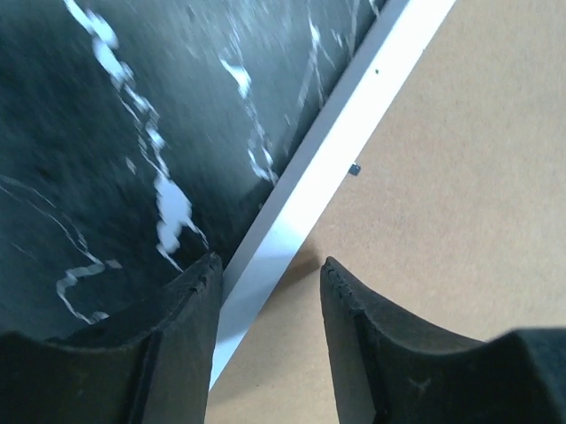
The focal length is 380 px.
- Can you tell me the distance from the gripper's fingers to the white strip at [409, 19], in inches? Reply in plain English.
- About 4.0 inches straight-line.
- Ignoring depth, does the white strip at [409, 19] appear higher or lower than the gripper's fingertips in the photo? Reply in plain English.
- In the photo, the white strip at [409, 19] appears higher than the gripper's fingertips.
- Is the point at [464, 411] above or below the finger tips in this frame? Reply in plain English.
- In the frame, the point at [464, 411] is below the finger tips.
